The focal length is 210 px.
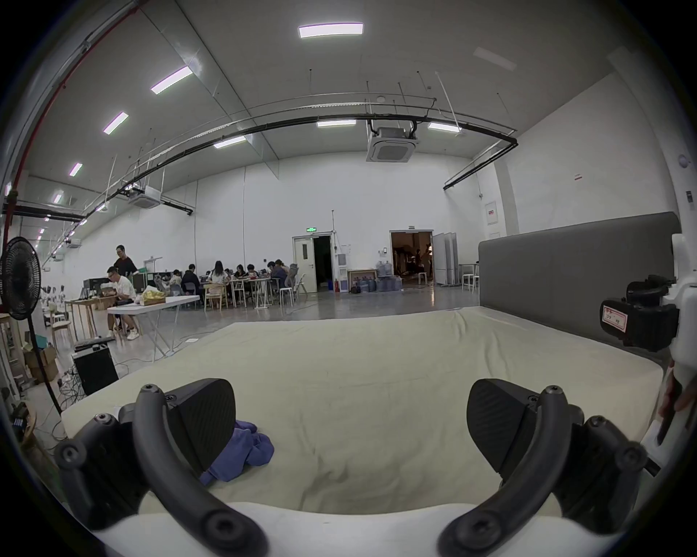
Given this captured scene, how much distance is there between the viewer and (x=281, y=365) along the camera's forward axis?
0.747m

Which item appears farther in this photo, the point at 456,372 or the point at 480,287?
the point at 480,287

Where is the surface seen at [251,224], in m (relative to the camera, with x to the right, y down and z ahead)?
(-3.656, -2.062, 7.042)

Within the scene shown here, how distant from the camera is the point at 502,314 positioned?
3.546 ft

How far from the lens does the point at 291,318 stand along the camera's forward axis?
3711 mm

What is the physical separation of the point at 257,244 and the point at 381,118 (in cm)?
589.7

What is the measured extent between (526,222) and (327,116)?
7363 millimetres

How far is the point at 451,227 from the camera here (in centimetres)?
724.1

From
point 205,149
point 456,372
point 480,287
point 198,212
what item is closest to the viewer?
point 456,372

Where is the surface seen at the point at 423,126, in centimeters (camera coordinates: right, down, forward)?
(244.4, -500.6, 529.7)

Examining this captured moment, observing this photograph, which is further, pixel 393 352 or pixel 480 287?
pixel 480 287

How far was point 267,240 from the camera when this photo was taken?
7104mm

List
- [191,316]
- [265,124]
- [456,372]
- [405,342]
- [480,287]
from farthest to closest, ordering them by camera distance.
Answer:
[191,316] → [265,124] → [480,287] → [405,342] → [456,372]

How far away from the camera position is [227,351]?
0.871 m

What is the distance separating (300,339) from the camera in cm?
105.8

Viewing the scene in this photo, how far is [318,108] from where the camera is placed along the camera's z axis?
432.5 centimetres

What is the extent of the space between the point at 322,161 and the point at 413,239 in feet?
15.175

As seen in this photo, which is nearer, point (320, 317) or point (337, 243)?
point (320, 317)

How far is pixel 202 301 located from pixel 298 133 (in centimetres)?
603.6

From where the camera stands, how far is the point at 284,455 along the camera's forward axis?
1.009ft

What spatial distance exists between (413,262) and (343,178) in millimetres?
4228

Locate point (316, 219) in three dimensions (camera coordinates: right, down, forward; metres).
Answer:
(-1.175, -2.120, 7.137)

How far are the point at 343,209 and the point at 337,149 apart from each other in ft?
7.805
